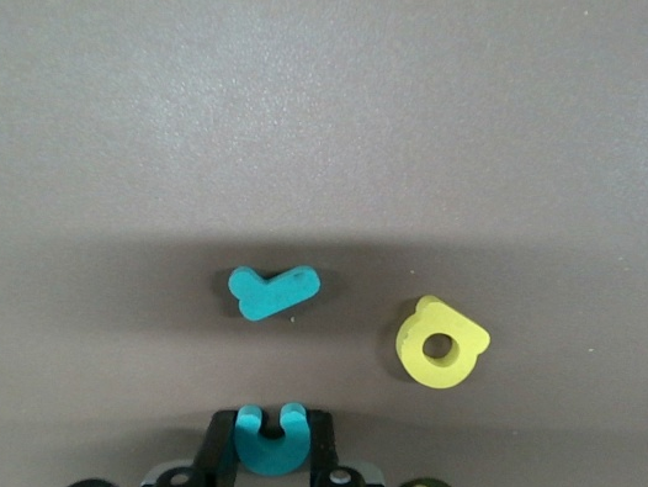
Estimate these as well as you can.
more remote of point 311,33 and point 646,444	Point 646,444
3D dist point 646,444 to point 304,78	167 mm
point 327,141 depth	146 mm
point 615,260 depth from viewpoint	158 mm
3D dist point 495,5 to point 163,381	154 mm
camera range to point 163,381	150 mm
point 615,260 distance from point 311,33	120 mm
